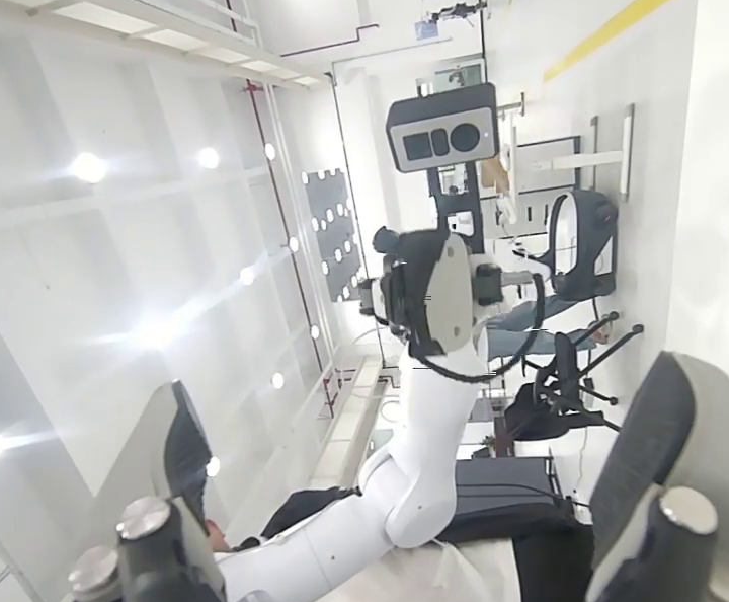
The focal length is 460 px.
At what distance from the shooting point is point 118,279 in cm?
481.5

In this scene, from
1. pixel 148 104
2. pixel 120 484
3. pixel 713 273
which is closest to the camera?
pixel 120 484

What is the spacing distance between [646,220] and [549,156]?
4.166 feet

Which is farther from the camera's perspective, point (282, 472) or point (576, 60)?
point (282, 472)

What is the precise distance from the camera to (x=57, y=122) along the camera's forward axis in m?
4.712

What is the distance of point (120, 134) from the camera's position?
5223 mm

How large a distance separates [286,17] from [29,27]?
129.63 inches

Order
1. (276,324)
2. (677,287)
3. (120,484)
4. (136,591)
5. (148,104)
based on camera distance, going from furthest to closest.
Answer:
(276,324), (148,104), (677,287), (120,484), (136,591)

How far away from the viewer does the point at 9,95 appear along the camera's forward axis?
4438mm

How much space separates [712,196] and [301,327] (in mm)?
6789

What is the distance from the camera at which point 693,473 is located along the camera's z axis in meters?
0.069

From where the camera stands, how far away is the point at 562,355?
104.94 inches

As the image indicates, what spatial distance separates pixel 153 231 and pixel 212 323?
117.8cm

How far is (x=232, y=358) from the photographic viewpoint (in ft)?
18.802

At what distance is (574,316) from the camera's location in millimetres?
3150

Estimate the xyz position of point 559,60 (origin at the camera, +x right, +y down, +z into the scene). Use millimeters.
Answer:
(1625, -1944, 3813)

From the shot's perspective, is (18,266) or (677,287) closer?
(677,287)

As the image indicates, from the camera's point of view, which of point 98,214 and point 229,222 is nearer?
point 98,214

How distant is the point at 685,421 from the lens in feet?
0.242

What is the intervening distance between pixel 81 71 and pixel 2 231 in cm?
193.3

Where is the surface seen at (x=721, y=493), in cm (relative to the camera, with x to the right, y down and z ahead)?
(6.0, 3.2, 6.7)

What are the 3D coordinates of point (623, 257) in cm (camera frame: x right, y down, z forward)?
(158.9, -25.0, 265.1)
